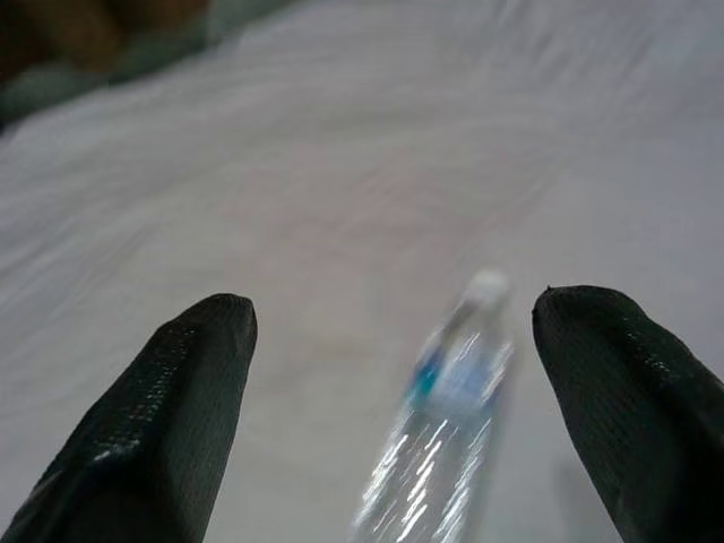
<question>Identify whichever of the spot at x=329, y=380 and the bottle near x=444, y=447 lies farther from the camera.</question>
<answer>the spot at x=329, y=380</answer>
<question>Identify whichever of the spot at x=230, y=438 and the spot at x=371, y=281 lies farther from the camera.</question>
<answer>the spot at x=371, y=281</answer>
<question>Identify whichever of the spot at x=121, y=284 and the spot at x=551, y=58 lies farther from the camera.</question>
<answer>the spot at x=551, y=58</answer>
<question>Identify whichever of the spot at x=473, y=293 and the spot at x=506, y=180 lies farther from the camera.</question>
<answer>the spot at x=506, y=180</answer>
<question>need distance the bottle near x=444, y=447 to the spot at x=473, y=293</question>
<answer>4.8 inches</answer>
